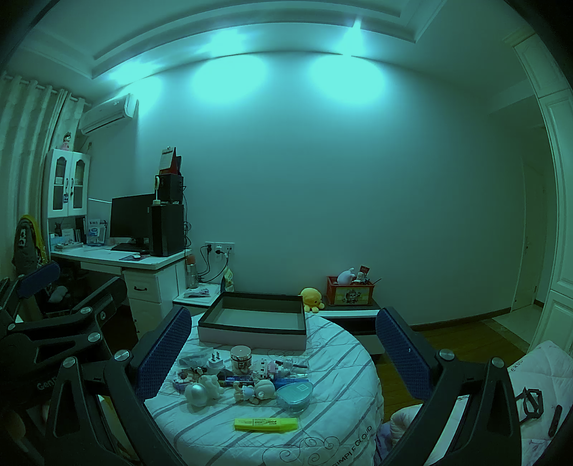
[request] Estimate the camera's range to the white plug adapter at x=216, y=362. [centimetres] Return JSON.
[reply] {"answer_cm": 36.9}
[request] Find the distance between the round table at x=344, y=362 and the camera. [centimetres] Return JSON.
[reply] {"answer_cm": 44.1}
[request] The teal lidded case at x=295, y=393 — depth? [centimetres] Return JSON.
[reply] {"answer_cm": 32.4}
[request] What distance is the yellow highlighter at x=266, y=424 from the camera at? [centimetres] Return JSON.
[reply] {"answer_cm": 26.2}
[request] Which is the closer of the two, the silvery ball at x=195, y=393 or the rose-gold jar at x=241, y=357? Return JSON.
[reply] {"answer": "silvery ball"}
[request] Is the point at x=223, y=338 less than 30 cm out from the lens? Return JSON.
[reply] {"answer": false}
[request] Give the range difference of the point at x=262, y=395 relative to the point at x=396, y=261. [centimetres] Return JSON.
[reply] {"answer_cm": -132.3}
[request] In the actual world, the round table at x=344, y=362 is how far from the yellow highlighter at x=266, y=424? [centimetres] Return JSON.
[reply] {"answer_cm": 24.5}
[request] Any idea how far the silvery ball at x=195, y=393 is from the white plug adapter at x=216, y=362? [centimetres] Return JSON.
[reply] {"answer_cm": 8.4}
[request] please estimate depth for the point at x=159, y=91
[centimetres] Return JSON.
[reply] {"answer_cm": 152.1}
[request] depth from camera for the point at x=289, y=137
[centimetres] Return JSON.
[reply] {"answer_cm": 154.9}
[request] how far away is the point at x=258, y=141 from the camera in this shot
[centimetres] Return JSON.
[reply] {"answer_cm": 156.3}
